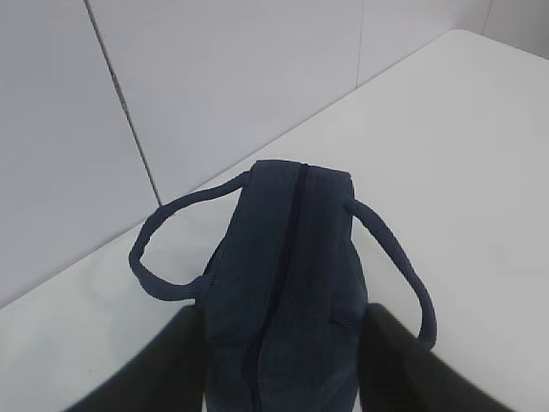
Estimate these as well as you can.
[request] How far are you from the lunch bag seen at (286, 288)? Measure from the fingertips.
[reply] 0.235 meters
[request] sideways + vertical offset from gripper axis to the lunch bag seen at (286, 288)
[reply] 0.007 meters to the right, 0.106 meters down
